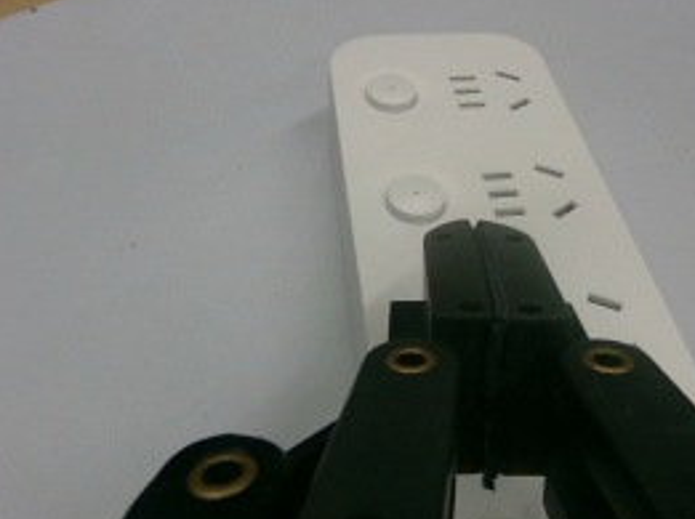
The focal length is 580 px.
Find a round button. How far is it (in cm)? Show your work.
Location: (414, 195)
Edges: (387, 199), (446, 199)
Span in the image = 446 - 387 = 59 px
Physical span ~ 1.5 cm
Distance from the camera = focal length * physical span / span in the image = 580 * 1.5 / 59 = 14.7 cm
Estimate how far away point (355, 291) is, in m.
0.138
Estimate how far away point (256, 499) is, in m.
0.058
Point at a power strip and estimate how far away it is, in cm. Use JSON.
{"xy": [464, 147], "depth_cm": 15.9}
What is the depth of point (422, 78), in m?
0.176
